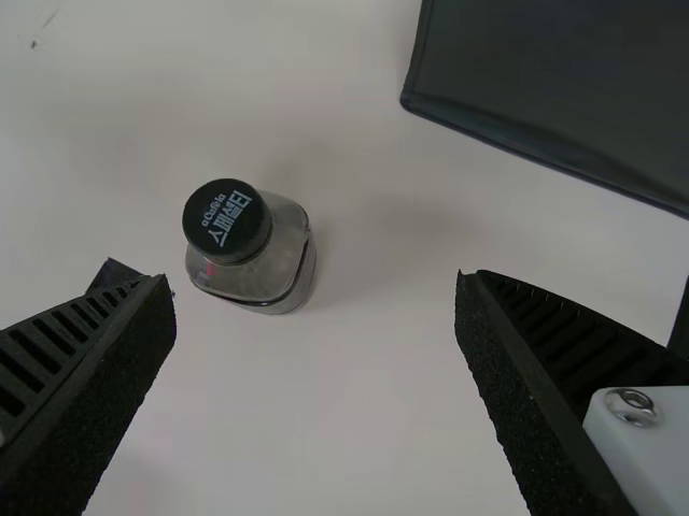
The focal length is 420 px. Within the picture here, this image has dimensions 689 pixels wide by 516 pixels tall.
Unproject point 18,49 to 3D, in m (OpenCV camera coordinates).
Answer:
(-0.320, -0.204, 0.410)

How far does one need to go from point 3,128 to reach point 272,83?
25.4 cm

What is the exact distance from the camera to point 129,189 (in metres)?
0.375

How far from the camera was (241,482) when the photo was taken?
12.53 inches

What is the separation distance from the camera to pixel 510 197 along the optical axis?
14.57 inches

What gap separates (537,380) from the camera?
0.244 ft

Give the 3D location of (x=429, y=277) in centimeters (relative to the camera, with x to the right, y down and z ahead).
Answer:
(7.0, 1.7, 35.4)

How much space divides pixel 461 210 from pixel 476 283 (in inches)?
10.78

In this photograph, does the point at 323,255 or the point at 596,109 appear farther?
the point at 323,255

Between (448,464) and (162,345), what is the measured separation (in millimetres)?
281

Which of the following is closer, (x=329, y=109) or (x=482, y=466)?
(x=482, y=466)

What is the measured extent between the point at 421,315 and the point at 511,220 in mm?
115

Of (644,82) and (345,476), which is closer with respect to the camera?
(644,82)

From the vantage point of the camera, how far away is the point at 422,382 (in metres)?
0.334

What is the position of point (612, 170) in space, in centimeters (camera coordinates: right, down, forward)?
(22.4, -7.3, 35.1)

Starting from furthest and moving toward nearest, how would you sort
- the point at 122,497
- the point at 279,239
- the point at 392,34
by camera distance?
the point at 392,34 > the point at 122,497 > the point at 279,239

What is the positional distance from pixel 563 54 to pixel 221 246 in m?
0.239

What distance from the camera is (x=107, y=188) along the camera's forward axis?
1.232ft

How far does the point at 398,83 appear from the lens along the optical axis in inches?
15.65

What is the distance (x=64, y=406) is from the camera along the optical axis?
0.068 m

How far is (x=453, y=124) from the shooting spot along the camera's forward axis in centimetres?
37.7

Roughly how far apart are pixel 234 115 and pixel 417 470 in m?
0.341

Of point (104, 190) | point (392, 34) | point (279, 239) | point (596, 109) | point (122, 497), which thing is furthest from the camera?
point (392, 34)
